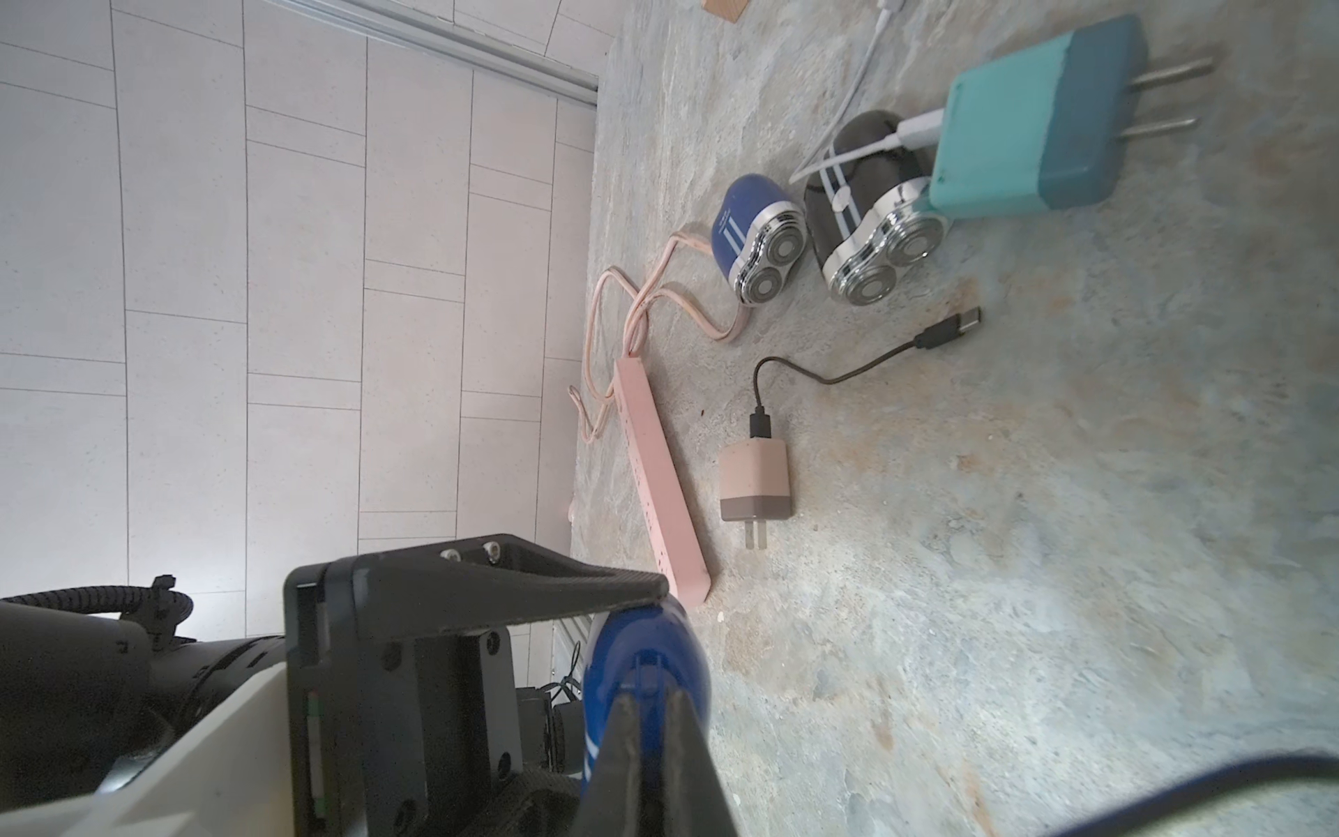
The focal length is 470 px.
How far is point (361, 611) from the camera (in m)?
0.121
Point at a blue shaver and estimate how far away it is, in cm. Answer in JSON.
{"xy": [760, 239], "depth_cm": 26.2}
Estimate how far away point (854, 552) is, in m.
0.236
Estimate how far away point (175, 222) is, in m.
0.577
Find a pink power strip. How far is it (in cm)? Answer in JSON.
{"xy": [671, 530], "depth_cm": 36.6}
